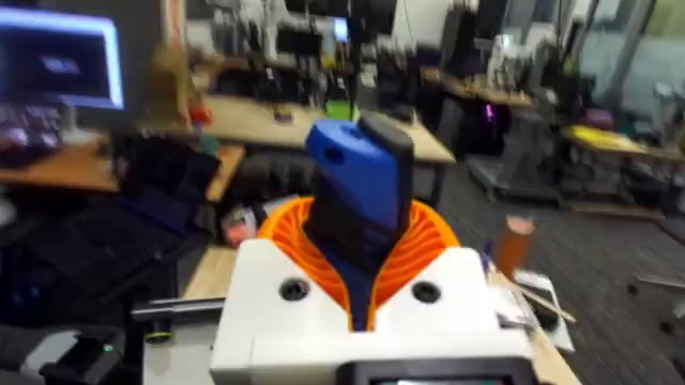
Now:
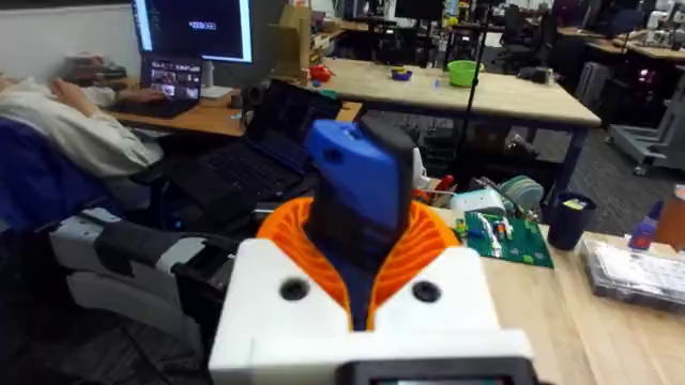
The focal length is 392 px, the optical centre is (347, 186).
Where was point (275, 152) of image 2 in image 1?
[153, 210]
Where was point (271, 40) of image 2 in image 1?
[144, 84]
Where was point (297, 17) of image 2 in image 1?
[173, 61]
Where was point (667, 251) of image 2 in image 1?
[502, 280]
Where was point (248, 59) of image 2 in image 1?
[119, 103]
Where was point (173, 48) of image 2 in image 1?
[25, 91]
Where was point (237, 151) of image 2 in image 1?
[108, 211]
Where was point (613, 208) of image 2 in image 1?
[474, 233]
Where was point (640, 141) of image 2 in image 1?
[490, 173]
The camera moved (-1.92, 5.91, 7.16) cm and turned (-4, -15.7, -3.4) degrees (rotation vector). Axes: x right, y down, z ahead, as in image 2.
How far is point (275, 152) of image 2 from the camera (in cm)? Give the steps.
Same point in image 1: (153, 210)
Lens distortion: small
Without the rotation = (153, 210) rotated by (4, 15.7, 3.4) degrees = (273, 174)
Shift in y = 174 - 152 = 22 px
Pixels from centre = 174 - 186 = -12 px
Depth = (focal length * move down - pixels from centre * move ahead) / shift = (392 * 5.91 - (-12) * 7.16) / 22 = (2316.72 - (-85.92)) / 22 = 2402.64 / 22 = 109.2 cm
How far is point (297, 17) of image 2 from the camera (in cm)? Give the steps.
Same point in image 1: (173, 61)
Lens distortion: small
Without the rotation = (173, 61) rotated by (4, 15.7, 3.4) degrees = (295, 34)
Shift in y = 34 - 17 = 17 px
Pixels from centre = 34 - 186 = -152 px
Depth = (focal length * move down - pixels from centre * move ahead) / shift = (392 * 5.91 - (-152) * 7.16) / 17 = (2316.72 - (-1088.32)) / 17 = 3405.04 / 17 = 200.3 cm
